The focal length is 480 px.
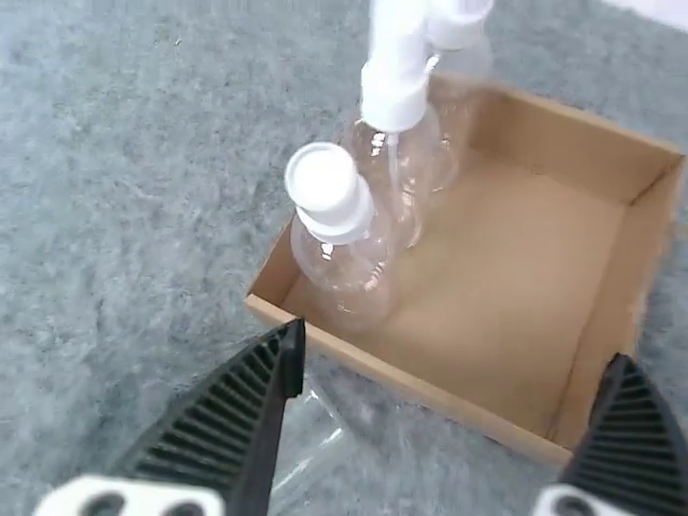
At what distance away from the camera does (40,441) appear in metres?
0.257

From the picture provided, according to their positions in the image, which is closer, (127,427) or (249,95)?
(127,427)

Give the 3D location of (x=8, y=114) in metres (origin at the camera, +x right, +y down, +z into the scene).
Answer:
(-0.254, -0.107, 0.354)

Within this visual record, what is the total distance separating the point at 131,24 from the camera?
388 millimetres

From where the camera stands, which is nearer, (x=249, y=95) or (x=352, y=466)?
(x=352, y=466)

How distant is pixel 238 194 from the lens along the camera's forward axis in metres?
0.316

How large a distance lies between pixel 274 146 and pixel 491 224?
15.3 centimetres

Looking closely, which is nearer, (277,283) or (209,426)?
(209,426)

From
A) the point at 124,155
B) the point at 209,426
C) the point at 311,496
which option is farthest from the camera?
the point at 124,155

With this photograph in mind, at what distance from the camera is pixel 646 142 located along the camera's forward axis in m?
0.251

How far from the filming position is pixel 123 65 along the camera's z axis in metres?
0.370

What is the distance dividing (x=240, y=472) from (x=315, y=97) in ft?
1.006

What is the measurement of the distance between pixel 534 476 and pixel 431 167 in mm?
161

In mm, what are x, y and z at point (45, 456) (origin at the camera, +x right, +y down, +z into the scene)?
(-162, 103, 254)

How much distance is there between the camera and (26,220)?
0.314 metres

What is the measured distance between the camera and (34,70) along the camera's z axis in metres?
0.372

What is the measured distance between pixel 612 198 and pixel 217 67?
287 millimetres

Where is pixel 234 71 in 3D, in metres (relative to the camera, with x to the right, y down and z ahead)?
(-0.089, -0.140, 0.361)

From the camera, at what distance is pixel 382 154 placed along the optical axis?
210mm

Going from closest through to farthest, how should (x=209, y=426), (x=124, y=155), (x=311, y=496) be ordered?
(x=209, y=426)
(x=311, y=496)
(x=124, y=155)

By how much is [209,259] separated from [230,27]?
200 mm

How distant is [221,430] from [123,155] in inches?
11.61

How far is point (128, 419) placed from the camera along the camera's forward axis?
26.0 cm
